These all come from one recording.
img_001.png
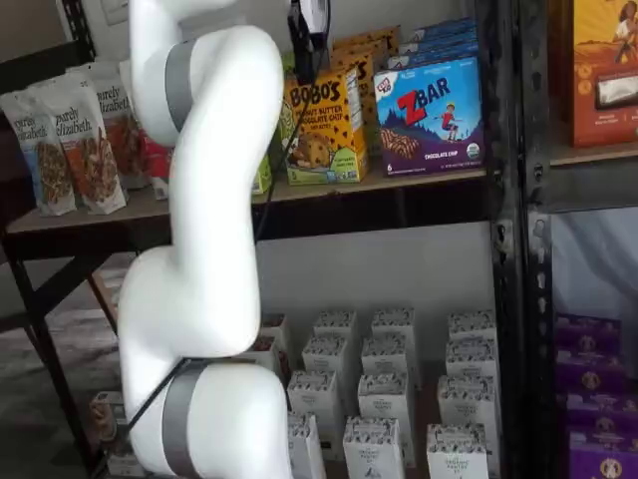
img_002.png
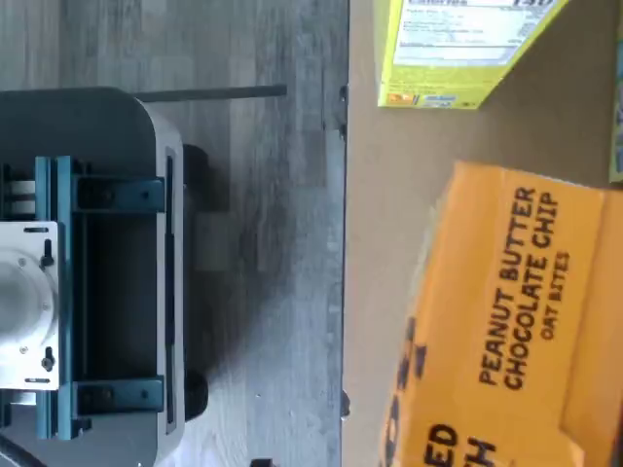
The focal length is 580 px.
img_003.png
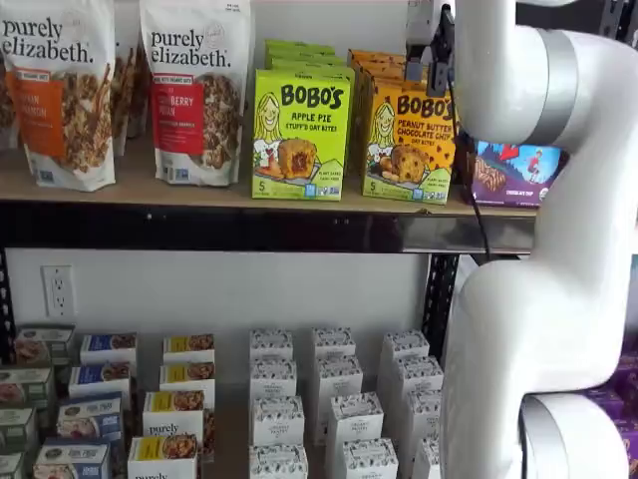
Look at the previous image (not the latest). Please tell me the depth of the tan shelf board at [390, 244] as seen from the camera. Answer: 291 millimetres.
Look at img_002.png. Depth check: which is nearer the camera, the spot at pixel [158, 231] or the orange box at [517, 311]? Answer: The orange box at [517, 311].
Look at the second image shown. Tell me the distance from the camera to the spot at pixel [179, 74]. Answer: 1068 millimetres.
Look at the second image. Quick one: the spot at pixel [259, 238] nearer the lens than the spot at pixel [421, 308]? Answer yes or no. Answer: No.
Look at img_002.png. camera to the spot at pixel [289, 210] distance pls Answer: 1036 millimetres.
